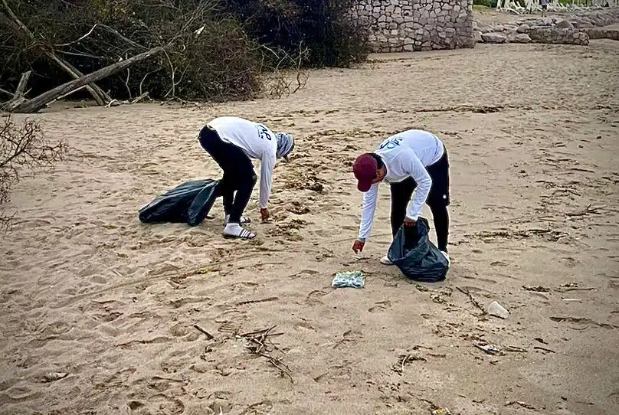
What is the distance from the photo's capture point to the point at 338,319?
4.25 m

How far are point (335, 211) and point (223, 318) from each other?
8.00 ft

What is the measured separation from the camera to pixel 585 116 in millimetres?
10930

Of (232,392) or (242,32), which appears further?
(242,32)

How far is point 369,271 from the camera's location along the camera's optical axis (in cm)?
504

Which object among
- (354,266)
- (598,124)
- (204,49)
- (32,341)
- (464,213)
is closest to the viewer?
(32,341)

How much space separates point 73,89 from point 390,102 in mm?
5761

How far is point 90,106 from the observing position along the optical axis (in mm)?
12648

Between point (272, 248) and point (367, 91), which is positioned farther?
point (367, 91)

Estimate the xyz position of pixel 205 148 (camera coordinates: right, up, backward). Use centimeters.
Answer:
(-86, 49, -564)

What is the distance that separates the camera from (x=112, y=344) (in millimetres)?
4062

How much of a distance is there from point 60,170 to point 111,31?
591 cm

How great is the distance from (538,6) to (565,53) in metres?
20.9

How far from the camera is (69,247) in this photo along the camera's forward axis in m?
5.61

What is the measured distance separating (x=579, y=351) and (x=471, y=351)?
65 cm

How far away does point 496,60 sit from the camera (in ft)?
63.1

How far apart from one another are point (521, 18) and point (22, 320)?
33.0 meters

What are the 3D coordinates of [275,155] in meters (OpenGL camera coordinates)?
(-0.28, 0.43, -5.58)

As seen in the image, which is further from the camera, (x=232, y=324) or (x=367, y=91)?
(x=367, y=91)

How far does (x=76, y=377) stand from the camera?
12.2 ft

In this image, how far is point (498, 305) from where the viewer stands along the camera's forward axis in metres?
4.44

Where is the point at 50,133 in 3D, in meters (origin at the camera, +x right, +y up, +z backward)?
(-3.76, 1.07, -9.81)

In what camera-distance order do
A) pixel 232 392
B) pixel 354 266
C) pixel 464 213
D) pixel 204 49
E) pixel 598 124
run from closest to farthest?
1. pixel 232 392
2. pixel 354 266
3. pixel 464 213
4. pixel 598 124
5. pixel 204 49
